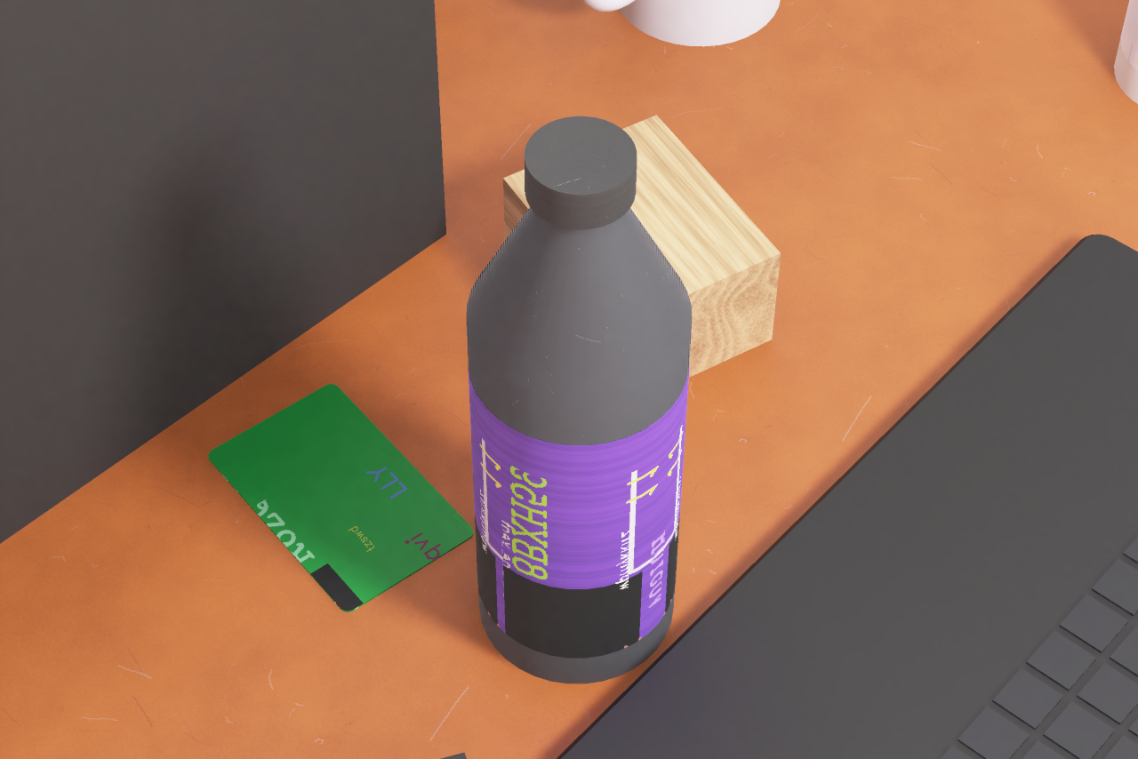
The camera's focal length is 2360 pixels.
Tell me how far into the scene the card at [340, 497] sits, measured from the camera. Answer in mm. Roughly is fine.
808

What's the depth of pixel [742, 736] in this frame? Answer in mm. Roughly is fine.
734

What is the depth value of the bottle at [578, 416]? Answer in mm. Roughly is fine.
658

